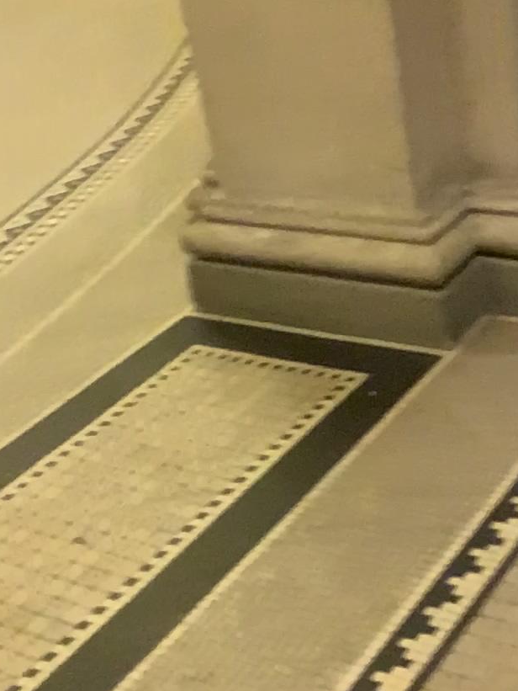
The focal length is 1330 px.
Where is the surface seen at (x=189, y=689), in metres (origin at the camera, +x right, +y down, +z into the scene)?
(-0.10, 0.52, 2.01)

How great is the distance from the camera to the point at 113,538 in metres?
2.40

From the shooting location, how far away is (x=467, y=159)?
2.91 metres

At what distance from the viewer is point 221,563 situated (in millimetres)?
2279

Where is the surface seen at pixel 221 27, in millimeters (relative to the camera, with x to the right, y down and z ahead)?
(-80, -690, 2883)

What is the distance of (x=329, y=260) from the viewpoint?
2920 millimetres

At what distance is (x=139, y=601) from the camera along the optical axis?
87.7 inches

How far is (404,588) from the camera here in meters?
2.13

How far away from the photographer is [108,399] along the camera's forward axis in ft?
9.44

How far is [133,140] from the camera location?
4485 millimetres

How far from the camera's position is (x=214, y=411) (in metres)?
2.75
